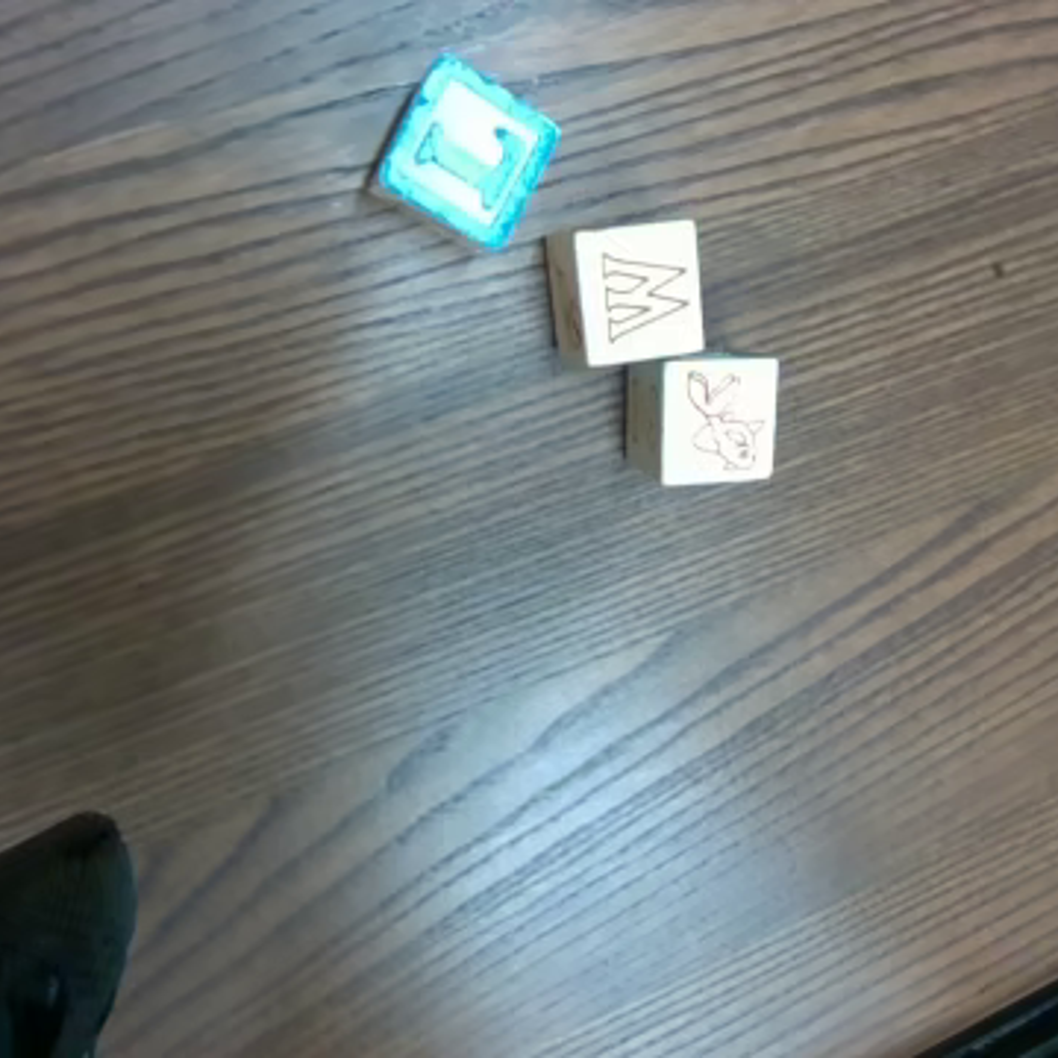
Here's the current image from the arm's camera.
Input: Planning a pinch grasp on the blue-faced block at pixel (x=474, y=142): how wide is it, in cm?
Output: approx. 2.9 cm
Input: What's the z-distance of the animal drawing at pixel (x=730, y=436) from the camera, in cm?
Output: approx. 23.4 cm
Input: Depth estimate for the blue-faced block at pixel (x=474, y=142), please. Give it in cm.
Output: approx. 19.9 cm
